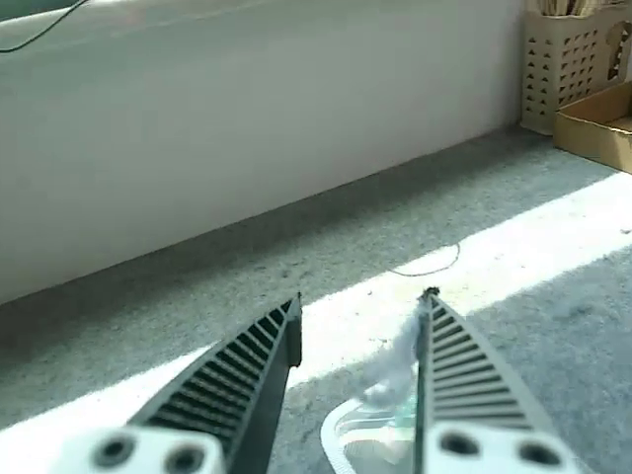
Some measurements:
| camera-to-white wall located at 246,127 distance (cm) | 60.2 |
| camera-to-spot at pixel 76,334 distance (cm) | 48.8 |
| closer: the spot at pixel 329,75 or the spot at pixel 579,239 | spot at pixel 579,239 |
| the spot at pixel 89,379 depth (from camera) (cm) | 42.9 |
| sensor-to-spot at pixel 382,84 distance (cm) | 65.6 |
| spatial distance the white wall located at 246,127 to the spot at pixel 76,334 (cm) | 32.3 |
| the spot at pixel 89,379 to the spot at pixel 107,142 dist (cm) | 27.0 |
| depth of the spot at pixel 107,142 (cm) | 53.0 |
